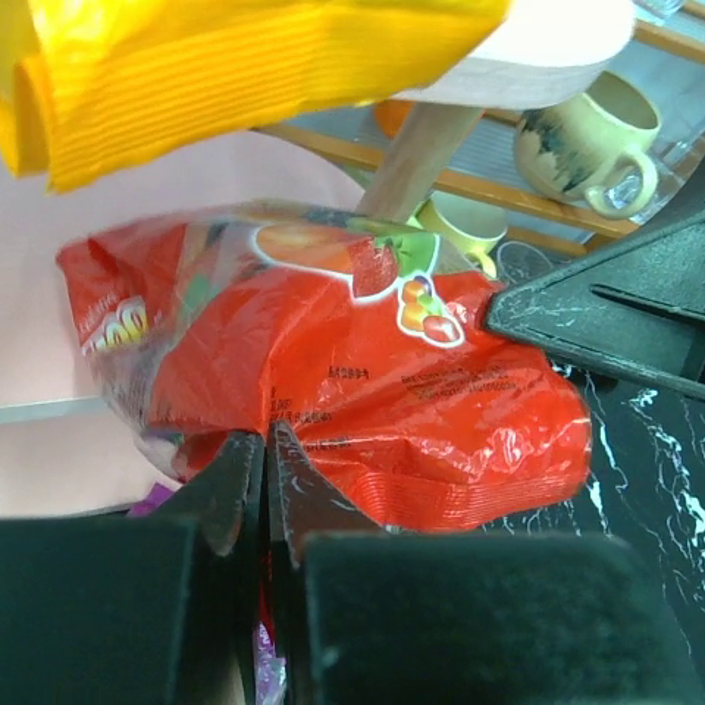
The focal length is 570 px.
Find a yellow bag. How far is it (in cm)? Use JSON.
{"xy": [93, 87], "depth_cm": 6.3}
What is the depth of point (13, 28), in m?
0.06
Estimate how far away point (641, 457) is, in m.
0.59
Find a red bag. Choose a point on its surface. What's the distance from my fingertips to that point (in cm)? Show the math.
Where the fingertips would meet: at (269, 432), depth ~ 14.9 cm
Red bag: at (253, 315), depth ~ 15.0 cm
Ahead = object depth - fingertip depth = 15.0 - 14.9 = 0.1 cm
Right of the fingertips ~ -0.4 cm
Down from the fingertips ~ -3.1 cm
Total distance = sqrt(ahead**2 + right**2 + down**2) = sqrt(0.1**2 + (-0.4)**2 + (-3.1)**2) = 3.1 cm
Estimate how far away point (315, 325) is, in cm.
15.3
